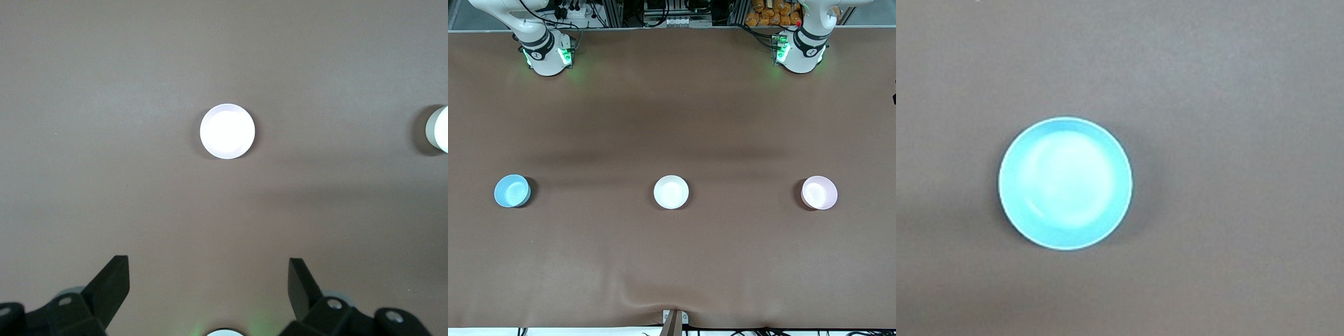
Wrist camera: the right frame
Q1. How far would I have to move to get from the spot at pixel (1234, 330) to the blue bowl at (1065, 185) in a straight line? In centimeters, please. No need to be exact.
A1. Approximately 23 centimeters.

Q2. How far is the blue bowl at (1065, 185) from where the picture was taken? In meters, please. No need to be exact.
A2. Approximately 0.61 meters.

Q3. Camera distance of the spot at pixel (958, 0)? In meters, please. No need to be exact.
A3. Approximately 0.59 meters.

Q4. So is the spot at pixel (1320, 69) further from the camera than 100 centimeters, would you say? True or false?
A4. False.

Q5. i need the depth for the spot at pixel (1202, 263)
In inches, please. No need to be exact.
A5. Approximately 25 inches.

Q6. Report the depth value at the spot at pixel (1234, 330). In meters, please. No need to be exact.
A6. Approximately 0.63 meters.

